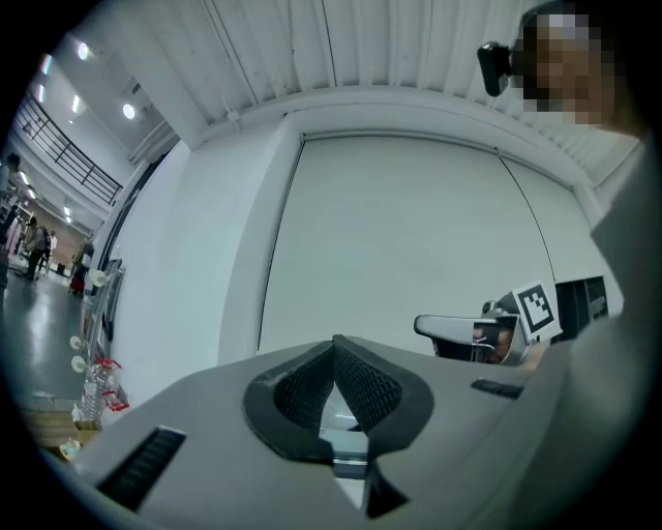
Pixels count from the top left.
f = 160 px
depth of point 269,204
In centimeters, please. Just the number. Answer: 64.8
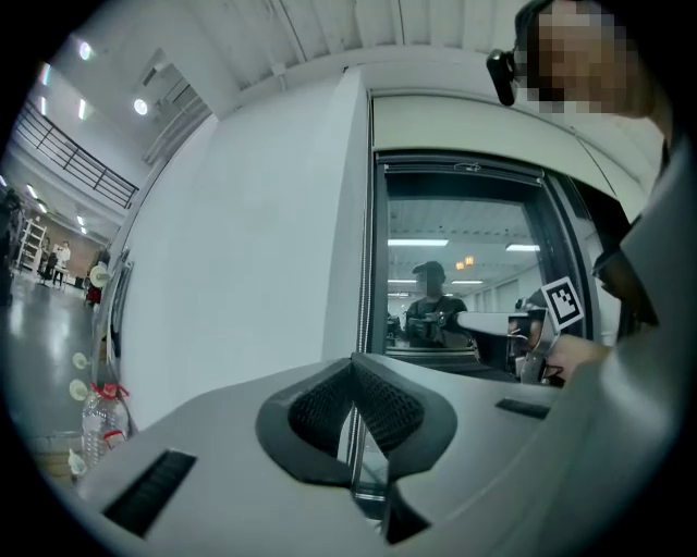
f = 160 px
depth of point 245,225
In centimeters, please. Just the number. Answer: 27.6
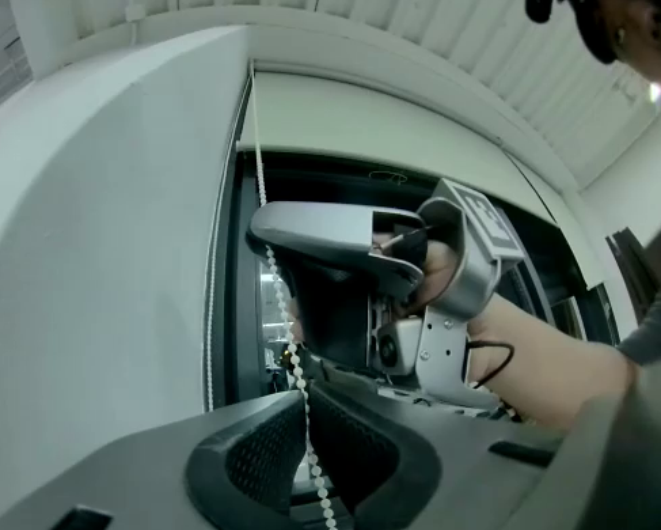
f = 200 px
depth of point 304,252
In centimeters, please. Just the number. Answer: 12.1
